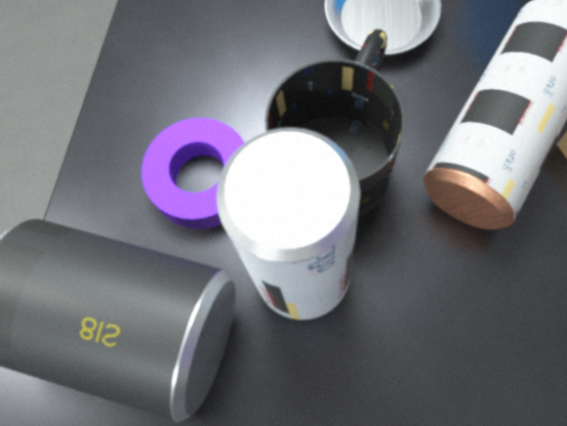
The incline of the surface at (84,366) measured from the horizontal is 43°.
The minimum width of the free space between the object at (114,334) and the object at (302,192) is 0.9 cm.
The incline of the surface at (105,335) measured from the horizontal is 15°.
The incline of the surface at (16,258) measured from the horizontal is 17°.
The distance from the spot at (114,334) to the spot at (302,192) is 11.2 cm.
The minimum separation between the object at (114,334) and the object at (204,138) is 2.8 cm.
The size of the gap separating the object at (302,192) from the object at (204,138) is 2.7 cm.
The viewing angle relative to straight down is 19°.
